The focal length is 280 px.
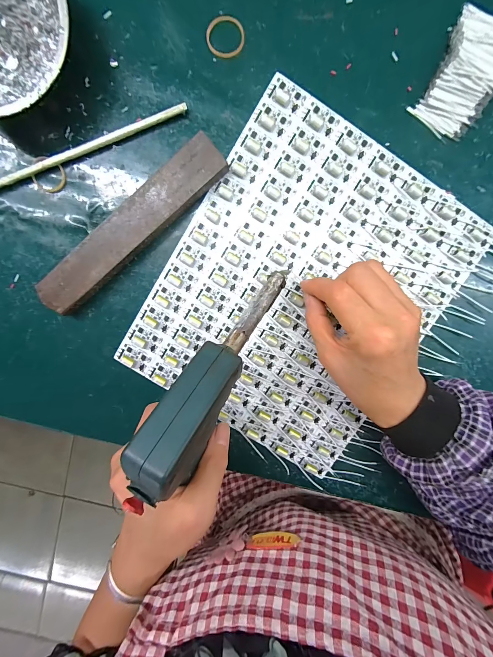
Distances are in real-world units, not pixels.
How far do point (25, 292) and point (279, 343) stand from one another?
244 mm

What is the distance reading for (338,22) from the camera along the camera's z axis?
0.229 meters

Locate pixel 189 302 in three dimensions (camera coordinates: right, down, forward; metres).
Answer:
(-0.054, -0.024, 0.261)

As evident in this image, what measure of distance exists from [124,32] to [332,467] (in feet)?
1.426

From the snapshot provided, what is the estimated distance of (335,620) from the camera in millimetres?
159

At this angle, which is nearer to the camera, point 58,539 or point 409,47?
point 409,47

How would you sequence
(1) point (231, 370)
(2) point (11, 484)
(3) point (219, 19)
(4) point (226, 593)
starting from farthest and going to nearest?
(2) point (11, 484) > (3) point (219, 19) > (4) point (226, 593) > (1) point (231, 370)

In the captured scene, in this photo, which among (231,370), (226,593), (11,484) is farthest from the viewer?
(11,484)

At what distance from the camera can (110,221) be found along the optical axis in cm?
23.6

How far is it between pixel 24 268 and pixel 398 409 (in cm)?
34.3

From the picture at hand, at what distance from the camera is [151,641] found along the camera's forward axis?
0.178 metres

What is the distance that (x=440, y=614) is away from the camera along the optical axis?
6.52 inches

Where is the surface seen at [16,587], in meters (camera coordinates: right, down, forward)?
(-1.064, 1.197, 1.284)

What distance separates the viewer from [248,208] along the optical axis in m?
0.250

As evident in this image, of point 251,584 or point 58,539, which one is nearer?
point 251,584

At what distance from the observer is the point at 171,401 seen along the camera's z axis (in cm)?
14.9

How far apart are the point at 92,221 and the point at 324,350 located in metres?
0.232

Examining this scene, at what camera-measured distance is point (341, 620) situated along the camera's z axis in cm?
15.9

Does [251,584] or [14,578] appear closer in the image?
[251,584]

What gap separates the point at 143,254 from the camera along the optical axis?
25.5 centimetres

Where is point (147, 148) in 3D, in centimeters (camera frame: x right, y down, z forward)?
(-8.6, -15.6, 24.1)

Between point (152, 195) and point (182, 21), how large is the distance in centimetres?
14.3

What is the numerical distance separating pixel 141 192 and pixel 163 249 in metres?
0.048
